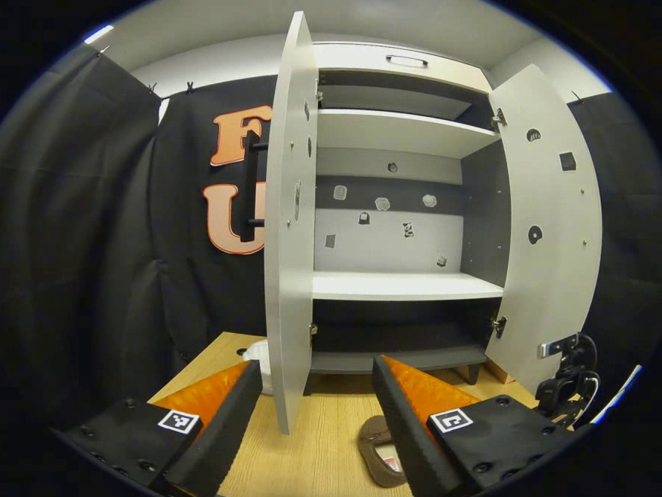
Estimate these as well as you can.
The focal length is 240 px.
Q1. Estimate the camera's range to the surface at <471, 334>. Measure in cm. Reply in plain English.
A1. The surface at <471, 334> lies at roughly 59.9 cm from the camera.

Q2. Next, the distance between the surface at <412, 287> and the surface at <425, 254>. Measure in cm. Reply in plain English.
A2. From the surface at <412, 287> to the surface at <425, 254> it is 31.8 cm.

Q3. hey which is further back, the surface at <497, 154> or the surface at <335, 268>
Reply in plain English.
A3. Comparing how far the surface at <497, 154> and the surface at <335, 268> are from the camera, the farther is the surface at <335, 268>.

Q4. Which one is deeper in the image, the surface at <479, 141> or the surface at <425, 254>? Reply in plain English.
A4. Comparing the surface at <479, 141> and the surface at <425, 254>, the more distant object is the surface at <425, 254>.

Q5. How far away from the viewer does the surface at <412, 287> sit? Measure in cm. Reply in plain English.
A5. Along the camera's viewing axis, the surface at <412, 287> is 53.6 cm out.

Q6. If I'm looking through this camera, how far away is the surface at <436, 240>? Measure in cm. Reply in plain English.
A6. The surface at <436, 240> has a depth from the camera of 80.5 cm.

Q7. Any idea how far the surface at <335, 268> is from the surface at <471, 334>? Measure in cm. Reply in plain English.
A7. A straight line from the surface at <335, 268> to the surface at <471, 334> would be 51.7 cm long.

